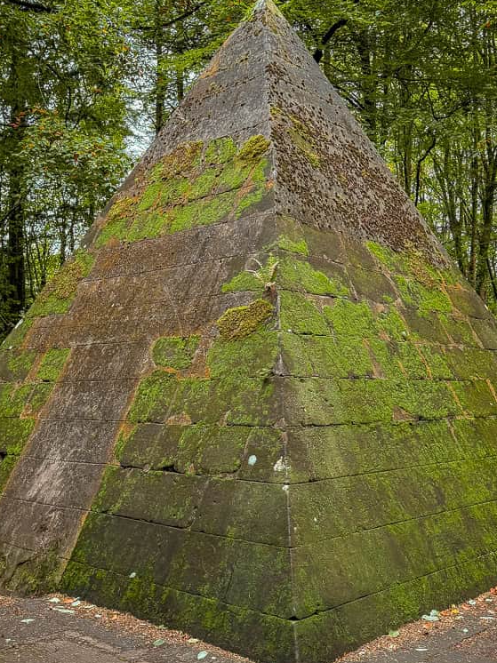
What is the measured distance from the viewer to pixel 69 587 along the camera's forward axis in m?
4.02

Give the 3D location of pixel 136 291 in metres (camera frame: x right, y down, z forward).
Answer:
(-0.92, -0.32, 5.04)

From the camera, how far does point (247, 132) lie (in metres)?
4.87

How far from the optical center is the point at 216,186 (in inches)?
192

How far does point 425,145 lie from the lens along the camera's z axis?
48.0ft

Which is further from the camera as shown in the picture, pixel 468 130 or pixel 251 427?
pixel 468 130

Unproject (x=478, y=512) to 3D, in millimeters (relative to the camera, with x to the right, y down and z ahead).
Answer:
(1692, 1331, 4318)

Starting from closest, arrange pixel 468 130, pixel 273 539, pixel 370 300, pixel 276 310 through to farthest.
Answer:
1. pixel 273 539
2. pixel 276 310
3. pixel 370 300
4. pixel 468 130

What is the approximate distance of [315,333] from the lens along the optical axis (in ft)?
13.2

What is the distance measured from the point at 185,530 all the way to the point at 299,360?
1246 mm

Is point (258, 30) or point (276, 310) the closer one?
point (276, 310)

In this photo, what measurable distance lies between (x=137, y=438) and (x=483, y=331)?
3.51 m

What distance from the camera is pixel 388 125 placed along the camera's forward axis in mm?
12513

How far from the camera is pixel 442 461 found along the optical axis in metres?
4.33

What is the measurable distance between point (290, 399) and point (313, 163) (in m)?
2.19

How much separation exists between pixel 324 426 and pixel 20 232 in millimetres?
12076

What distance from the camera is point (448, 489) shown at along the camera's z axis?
4.20 m

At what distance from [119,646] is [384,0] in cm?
1041

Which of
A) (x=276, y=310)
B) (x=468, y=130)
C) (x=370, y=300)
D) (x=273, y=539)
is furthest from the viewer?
(x=468, y=130)

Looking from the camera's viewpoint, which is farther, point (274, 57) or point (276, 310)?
point (274, 57)

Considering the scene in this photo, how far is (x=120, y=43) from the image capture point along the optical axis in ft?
33.6

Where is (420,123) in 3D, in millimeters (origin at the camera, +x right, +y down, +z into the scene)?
(3423, -4106, 12228)

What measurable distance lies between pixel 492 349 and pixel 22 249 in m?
11.7
